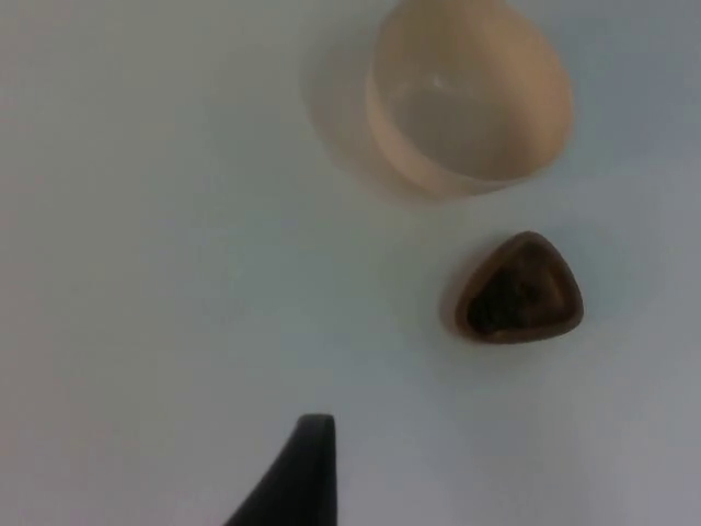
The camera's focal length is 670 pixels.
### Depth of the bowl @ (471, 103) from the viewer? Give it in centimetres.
50cm.

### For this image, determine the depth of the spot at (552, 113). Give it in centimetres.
46cm.

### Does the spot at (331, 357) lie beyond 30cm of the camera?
Yep.

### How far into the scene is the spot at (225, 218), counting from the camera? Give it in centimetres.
43cm.

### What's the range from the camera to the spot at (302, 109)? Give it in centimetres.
47cm.

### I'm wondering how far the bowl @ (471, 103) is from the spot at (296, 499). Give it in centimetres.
46cm.

